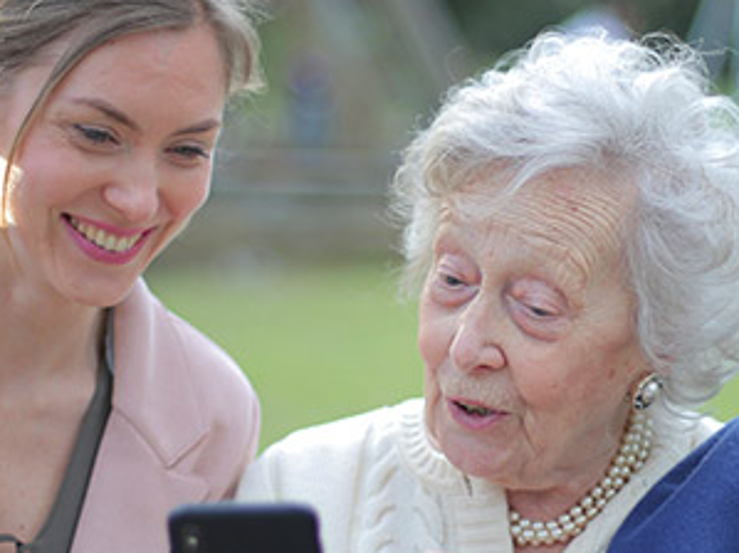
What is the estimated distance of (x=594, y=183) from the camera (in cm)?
284

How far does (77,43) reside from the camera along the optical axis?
2723mm

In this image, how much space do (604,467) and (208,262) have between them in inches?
619

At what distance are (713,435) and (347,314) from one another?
41.7 feet

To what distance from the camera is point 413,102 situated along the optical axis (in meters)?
22.5

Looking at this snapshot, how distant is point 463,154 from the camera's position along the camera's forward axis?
9.51ft

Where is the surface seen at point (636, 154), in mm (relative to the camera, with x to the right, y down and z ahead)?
(418, -192, 2869)

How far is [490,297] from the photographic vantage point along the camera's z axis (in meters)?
2.83

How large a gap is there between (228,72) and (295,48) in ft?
63.9

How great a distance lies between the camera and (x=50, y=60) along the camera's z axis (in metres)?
2.74

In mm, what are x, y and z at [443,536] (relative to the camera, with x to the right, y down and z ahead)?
(119, 421, 2947)

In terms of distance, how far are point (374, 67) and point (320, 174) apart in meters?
2.58

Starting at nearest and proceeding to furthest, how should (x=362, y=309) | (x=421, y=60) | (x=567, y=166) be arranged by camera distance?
1. (x=567, y=166)
2. (x=362, y=309)
3. (x=421, y=60)

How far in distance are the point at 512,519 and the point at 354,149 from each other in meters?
19.0

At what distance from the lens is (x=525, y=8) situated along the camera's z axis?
36355 millimetres

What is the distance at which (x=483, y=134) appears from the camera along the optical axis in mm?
2876

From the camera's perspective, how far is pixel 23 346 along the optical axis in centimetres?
295

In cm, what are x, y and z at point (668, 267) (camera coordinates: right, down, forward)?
(46, -1, 283)

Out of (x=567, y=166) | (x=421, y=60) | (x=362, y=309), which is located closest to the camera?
(x=567, y=166)

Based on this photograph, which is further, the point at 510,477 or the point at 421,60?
the point at 421,60

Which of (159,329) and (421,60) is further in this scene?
(421,60)

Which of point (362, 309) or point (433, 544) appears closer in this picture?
point (433, 544)

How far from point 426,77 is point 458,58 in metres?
3.49
